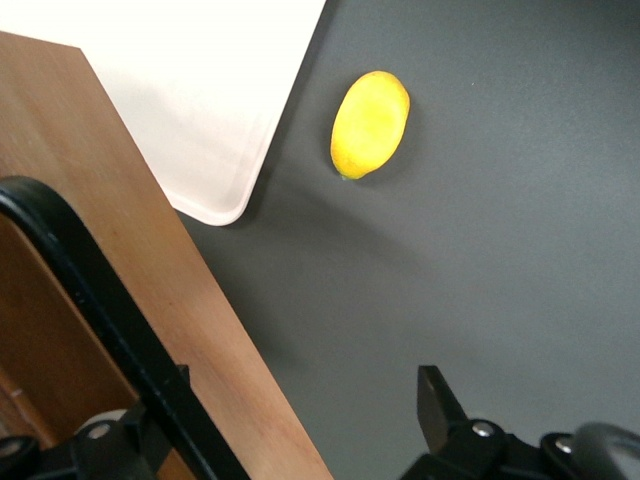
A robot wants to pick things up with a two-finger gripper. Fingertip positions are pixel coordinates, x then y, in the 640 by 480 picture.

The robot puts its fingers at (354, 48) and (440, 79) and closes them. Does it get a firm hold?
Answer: No

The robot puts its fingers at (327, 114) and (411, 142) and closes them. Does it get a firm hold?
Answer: Yes

